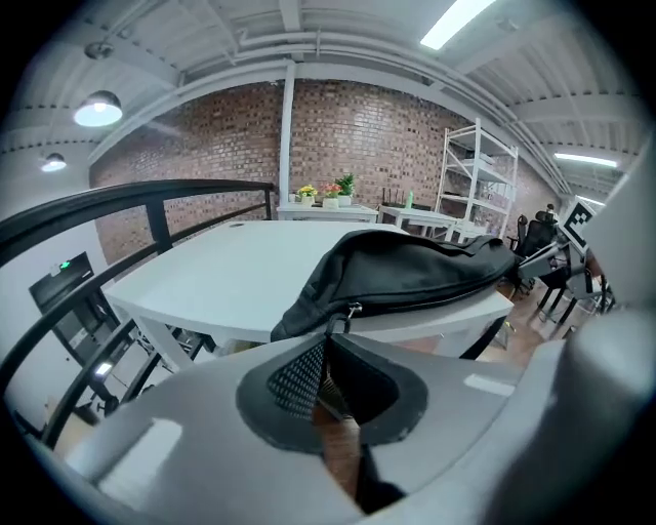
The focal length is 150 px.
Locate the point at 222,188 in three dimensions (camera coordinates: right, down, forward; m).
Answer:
(-0.636, -0.433, 0.787)

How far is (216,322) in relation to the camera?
0.15m

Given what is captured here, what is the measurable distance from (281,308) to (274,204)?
77.80 inches

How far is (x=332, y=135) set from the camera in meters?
1.57

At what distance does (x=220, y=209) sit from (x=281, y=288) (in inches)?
90.26

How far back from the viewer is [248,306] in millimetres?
186

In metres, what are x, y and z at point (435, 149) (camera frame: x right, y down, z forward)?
(1.499, -1.532, 1.617)

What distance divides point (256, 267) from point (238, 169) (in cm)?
207.0

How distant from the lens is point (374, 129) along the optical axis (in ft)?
5.06

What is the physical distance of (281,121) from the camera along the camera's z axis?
1458mm

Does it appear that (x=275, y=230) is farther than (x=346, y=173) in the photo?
No

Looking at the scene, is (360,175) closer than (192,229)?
No

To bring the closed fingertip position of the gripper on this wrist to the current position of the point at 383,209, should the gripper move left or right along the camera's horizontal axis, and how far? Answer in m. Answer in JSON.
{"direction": "right", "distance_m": 0.698}

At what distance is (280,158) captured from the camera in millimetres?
1541

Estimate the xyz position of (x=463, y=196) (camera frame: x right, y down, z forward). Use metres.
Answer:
(2.167, -0.998, 1.879)

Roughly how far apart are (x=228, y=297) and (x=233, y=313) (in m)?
0.04

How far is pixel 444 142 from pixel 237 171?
287.2cm

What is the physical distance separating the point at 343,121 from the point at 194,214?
2445 mm

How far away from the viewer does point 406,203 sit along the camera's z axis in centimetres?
181.0

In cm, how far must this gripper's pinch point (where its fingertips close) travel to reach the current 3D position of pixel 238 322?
12.5

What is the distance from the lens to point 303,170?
173.9 centimetres

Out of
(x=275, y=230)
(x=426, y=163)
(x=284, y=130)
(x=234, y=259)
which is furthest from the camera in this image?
(x=426, y=163)

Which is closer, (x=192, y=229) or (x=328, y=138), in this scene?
(x=192, y=229)

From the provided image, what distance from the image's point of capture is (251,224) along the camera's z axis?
0.62 metres

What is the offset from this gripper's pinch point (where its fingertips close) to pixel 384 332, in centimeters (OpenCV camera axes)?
(6.0, 3.4, 5.6)

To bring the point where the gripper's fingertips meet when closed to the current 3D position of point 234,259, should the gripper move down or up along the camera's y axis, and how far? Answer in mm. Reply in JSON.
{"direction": "up", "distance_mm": 51}

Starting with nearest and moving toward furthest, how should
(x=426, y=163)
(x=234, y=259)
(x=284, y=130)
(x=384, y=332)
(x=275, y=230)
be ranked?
1. (x=384, y=332)
2. (x=234, y=259)
3. (x=275, y=230)
4. (x=284, y=130)
5. (x=426, y=163)
